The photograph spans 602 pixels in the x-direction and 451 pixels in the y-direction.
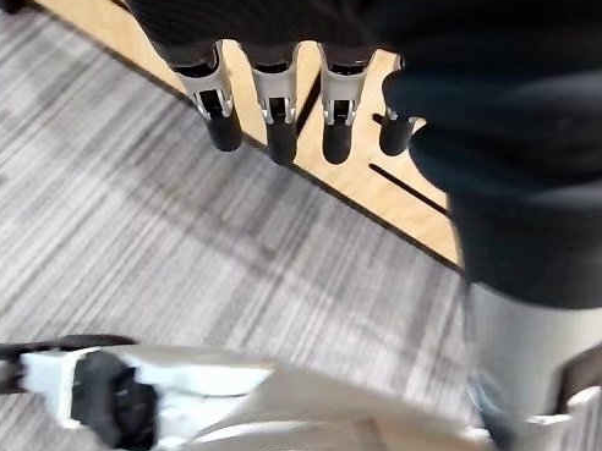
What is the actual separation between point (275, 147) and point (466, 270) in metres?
0.144

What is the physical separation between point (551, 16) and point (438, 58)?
0.048ft

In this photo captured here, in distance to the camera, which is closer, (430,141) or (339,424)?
(430,141)

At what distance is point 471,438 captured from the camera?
11.9 centimetres

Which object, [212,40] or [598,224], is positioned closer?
[598,224]

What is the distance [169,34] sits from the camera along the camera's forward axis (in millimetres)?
85

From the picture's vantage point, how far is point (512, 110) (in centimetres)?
4.6

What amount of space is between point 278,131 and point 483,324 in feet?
0.462

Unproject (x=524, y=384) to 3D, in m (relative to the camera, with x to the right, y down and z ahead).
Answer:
(0.046, 0.032, 0.072)

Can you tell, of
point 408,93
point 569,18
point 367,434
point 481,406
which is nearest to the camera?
point 569,18

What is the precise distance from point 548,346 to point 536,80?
47 millimetres

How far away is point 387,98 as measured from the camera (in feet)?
0.219

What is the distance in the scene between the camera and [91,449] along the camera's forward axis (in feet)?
1.648

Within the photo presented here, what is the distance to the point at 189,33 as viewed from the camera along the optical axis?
82 millimetres

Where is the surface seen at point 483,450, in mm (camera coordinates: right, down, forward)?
(55, 68, 106)

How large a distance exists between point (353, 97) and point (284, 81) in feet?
0.097

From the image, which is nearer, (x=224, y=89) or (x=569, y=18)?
(x=569, y=18)

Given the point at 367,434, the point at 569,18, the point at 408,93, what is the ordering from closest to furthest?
1. the point at 569,18
2. the point at 408,93
3. the point at 367,434

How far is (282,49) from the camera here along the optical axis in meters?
0.126

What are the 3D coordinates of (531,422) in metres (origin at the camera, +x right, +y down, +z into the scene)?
(0.052, 0.044, 0.078)

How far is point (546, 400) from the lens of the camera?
0.238ft

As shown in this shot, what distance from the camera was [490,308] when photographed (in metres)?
0.065
